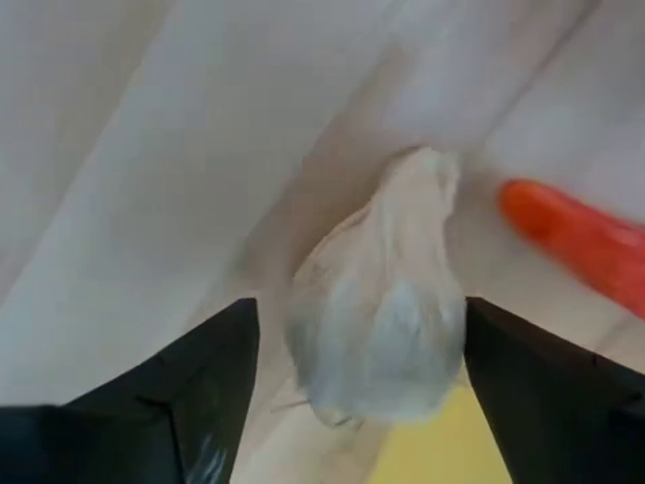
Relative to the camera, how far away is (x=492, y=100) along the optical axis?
11.5 cm

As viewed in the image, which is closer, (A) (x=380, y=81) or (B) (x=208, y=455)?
(B) (x=208, y=455)

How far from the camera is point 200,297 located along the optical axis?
126 millimetres

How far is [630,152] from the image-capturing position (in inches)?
4.88

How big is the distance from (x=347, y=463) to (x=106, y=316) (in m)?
0.094

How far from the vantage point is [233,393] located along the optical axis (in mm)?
86

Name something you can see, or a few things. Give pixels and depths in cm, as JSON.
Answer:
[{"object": "carrot", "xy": [636, 269], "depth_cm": 11.1}]

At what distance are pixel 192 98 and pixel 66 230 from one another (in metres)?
0.049

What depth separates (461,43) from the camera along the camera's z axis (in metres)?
0.110

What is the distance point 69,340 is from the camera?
4.99 inches

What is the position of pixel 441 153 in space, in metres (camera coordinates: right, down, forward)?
(0.032, -0.024, 0.118)

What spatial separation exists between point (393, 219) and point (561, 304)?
0.072 metres

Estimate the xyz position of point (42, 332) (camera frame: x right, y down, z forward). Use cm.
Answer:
(-8.1, 2.6, 12.5)

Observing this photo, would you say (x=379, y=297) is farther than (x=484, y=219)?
No

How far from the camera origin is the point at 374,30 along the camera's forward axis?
0.107m

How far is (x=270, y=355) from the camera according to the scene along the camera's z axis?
13.5 cm

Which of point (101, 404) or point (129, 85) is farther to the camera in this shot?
point (129, 85)

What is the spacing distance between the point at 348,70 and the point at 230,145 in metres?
0.035
